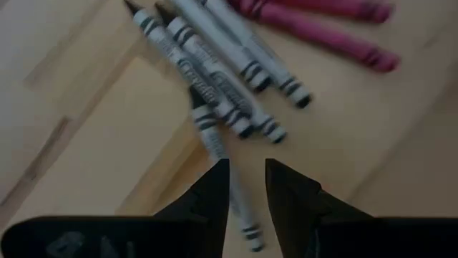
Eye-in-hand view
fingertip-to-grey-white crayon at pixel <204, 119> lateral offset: left: 2 centimetres
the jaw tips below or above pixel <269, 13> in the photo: below
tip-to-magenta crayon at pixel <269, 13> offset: right: 1 centimetre, up: 7 centimetres and forward: 3 centimetres
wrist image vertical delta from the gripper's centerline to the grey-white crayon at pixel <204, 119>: up: 2 centimetres
